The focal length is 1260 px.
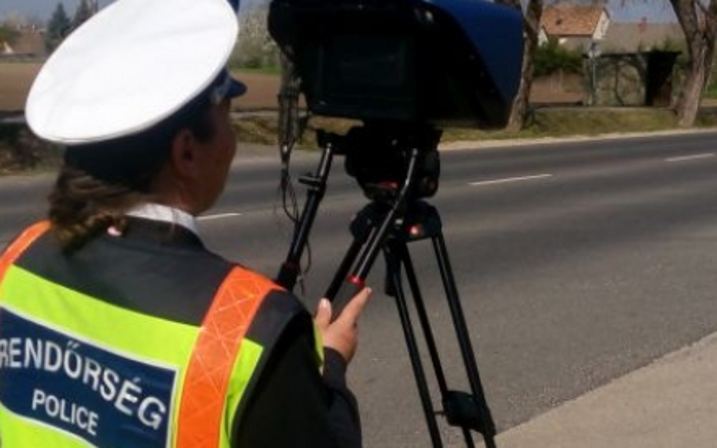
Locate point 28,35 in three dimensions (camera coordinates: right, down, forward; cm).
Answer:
(-1563, -900, 6112)

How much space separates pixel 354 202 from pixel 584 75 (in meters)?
36.9

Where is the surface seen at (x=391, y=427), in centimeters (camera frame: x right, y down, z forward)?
(16, 95, 593)

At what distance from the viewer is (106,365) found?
1808mm

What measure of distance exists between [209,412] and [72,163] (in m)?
0.43

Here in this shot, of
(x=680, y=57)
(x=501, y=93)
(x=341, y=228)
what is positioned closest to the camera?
(x=501, y=93)

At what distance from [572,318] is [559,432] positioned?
2.68 metres

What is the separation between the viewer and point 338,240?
451 inches

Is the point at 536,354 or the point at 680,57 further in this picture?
the point at 680,57

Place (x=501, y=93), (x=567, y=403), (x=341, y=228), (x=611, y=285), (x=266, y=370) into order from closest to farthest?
(x=266, y=370) < (x=501, y=93) < (x=567, y=403) < (x=611, y=285) < (x=341, y=228)

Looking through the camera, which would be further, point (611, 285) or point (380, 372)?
point (611, 285)

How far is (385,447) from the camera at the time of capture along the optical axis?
5.65m

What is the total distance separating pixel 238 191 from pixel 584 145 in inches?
512

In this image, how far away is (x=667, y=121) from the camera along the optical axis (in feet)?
128

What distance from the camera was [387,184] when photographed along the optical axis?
2.54m

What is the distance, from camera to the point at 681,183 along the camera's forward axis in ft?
58.9

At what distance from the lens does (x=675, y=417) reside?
5.92 metres

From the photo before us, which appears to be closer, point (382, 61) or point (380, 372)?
point (382, 61)

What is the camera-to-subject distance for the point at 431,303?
8.64 meters

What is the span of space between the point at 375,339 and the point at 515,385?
1194mm

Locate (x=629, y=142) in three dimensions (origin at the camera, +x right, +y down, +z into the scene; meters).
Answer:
(6.35, -1.91, 29.14)

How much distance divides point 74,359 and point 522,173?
17.3 metres

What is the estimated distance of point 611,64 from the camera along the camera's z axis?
157 feet
